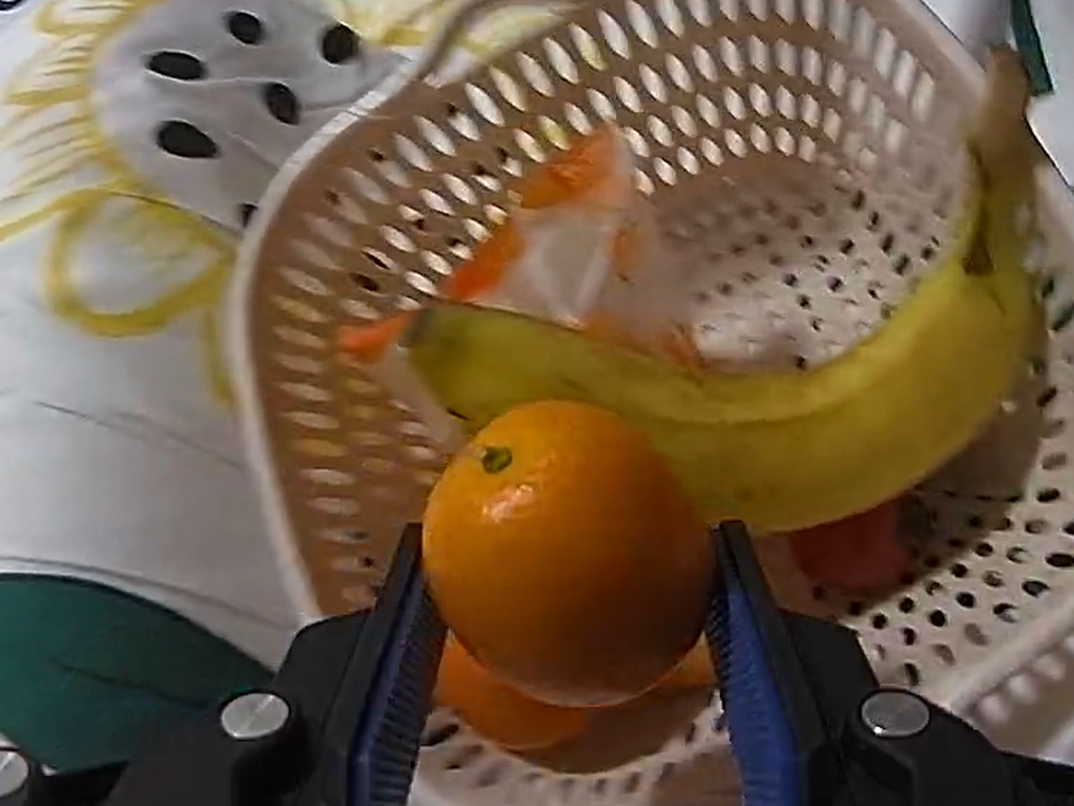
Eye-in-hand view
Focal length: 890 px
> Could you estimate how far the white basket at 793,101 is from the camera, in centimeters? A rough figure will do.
About 21 cm from the camera.
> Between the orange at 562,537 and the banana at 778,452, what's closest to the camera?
Should be the orange.
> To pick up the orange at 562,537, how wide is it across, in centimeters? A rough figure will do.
Close to 3 cm.
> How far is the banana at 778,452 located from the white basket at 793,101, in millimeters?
That's roughly 91 mm.
